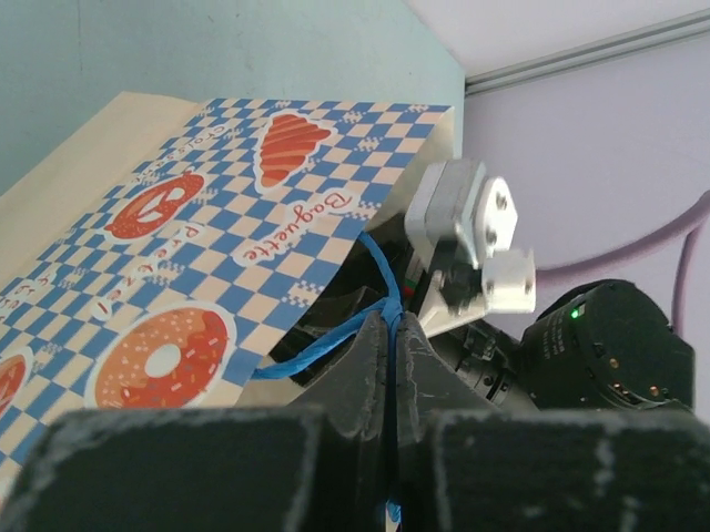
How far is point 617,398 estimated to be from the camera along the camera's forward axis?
0.608 ft

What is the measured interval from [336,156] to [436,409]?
0.160 m

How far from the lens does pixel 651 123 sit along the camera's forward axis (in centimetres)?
76.7

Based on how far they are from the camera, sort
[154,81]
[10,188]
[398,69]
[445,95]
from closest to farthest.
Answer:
[10,188], [154,81], [398,69], [445,95]

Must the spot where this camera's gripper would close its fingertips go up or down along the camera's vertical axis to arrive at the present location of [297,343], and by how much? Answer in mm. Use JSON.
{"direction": "down", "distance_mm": 21}

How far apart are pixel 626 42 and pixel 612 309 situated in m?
0.812

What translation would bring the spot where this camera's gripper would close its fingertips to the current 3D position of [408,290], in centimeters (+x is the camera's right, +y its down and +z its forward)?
(1.3, -0.7, 7.3)

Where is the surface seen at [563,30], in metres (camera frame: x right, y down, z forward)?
(0.366, -0.415, 0.805)

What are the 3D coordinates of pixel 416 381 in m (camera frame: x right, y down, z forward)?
(0.012, 0.022, 0.090)

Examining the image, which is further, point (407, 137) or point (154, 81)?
point (154, 81)

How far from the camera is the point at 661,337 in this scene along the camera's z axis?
0.202m

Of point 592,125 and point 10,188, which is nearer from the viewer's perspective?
point 10,188

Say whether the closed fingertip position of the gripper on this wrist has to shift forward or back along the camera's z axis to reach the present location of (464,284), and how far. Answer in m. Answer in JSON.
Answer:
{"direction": "forward", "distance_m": 0.032}

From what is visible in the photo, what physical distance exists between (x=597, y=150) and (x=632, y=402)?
760mm

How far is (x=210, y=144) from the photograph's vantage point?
0.869 feet

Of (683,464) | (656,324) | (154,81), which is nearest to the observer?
(683,464)

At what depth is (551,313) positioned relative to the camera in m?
0.223

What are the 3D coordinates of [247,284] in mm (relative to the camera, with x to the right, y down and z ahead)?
(-39, 7, 181)

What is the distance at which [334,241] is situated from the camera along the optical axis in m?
0.181

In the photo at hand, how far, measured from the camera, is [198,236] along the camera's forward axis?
210mm

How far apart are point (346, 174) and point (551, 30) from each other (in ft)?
2.597

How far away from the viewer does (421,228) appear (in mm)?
176

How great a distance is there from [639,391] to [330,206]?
148mm

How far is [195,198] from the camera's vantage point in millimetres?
231

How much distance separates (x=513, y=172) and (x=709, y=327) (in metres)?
0.433

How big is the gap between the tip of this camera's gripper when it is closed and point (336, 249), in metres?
0.042
